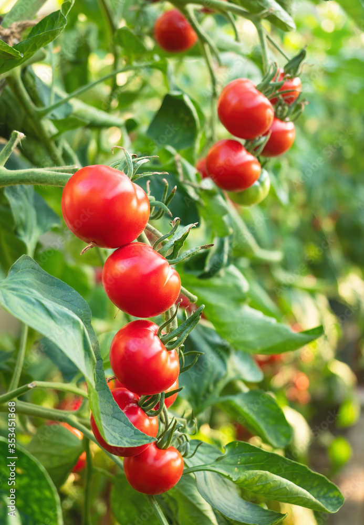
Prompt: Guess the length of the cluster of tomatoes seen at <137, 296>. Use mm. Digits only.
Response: 164

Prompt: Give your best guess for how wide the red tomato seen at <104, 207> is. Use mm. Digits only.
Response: 43

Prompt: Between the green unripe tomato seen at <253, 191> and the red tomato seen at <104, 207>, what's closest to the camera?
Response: red tomato

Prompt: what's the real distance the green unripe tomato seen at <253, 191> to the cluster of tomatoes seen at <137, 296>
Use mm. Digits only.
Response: 164

